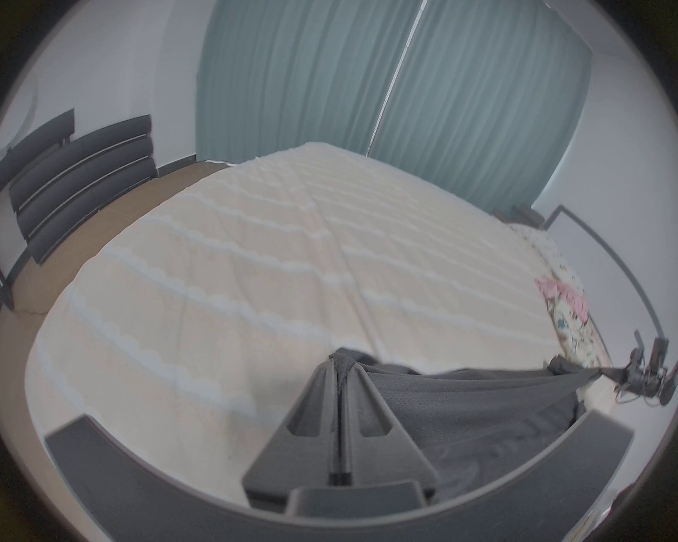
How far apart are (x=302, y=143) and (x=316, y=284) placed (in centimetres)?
159.4

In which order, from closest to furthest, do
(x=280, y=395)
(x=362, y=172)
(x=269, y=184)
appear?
(x=280, y=395) < (x=269, y=184) < (x=362, y=172)

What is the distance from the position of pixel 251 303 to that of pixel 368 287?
5.41 inches

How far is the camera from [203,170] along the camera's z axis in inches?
56.06

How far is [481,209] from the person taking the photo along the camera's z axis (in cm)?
140.6

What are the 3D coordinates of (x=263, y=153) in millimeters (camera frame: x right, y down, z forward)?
(-692, -1089, 1447)

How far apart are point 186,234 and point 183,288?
0.306ft

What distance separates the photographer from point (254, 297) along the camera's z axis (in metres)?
0.17

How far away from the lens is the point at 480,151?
1068 millimetres

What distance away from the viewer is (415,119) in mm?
1038

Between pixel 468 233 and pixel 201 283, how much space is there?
69.4cm

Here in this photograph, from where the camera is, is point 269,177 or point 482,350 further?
point 269,177

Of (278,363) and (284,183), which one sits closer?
(278,363)

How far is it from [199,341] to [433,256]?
1.236 feet

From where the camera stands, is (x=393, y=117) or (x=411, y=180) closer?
(x=411, y=180)

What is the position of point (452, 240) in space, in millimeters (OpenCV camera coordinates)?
(293, -77, 423)

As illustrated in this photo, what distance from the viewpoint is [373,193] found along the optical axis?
492mm

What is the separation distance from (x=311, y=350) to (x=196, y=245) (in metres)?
0.19

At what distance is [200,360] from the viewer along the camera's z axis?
11.7 cm

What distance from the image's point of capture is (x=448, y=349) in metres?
0.19

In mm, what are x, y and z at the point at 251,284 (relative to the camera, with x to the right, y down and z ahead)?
(-93, 15, 185)

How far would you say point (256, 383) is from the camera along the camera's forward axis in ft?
0.40

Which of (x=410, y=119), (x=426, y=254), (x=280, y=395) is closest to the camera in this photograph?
(x=280, y=395)
